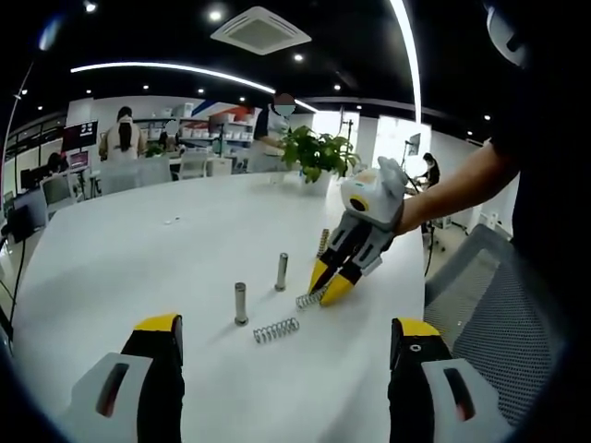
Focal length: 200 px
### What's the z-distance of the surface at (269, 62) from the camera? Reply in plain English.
296.9 cm or so.

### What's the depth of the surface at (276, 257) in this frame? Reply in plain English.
35.7 cm or so.

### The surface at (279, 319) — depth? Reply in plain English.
The camera is 22.1 cm from the surface at (279, 319).

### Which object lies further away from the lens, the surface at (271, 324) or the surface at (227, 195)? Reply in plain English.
The surface at (227, 195), I'd say.

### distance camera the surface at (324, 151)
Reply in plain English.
82.8 cm from the camera.

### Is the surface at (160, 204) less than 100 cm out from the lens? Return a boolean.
True

